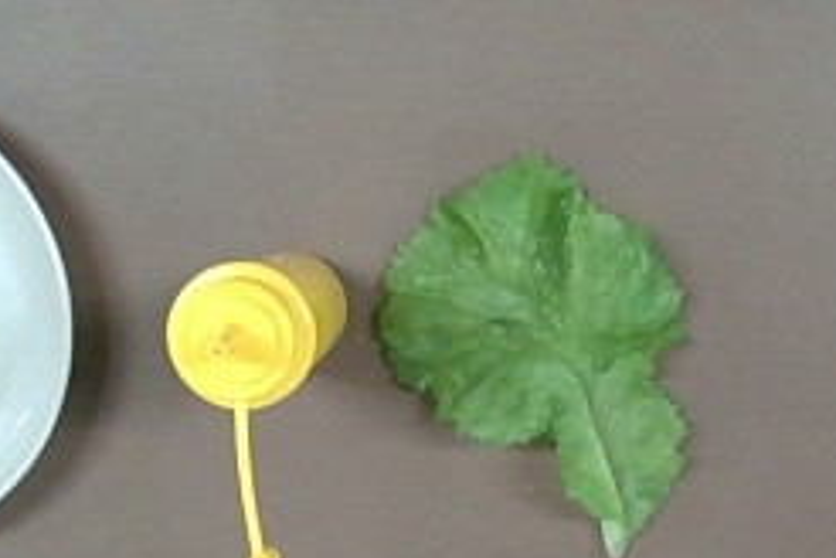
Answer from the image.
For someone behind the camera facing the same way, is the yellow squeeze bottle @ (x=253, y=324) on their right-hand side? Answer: no
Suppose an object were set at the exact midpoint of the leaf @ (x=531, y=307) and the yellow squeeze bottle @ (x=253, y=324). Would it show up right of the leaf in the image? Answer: no
